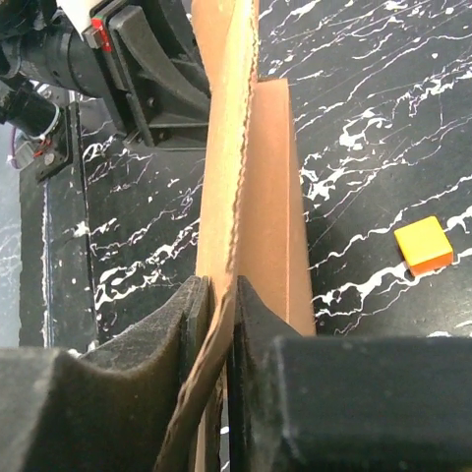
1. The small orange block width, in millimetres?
29 millimetres
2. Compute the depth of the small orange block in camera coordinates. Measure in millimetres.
260 millimetres
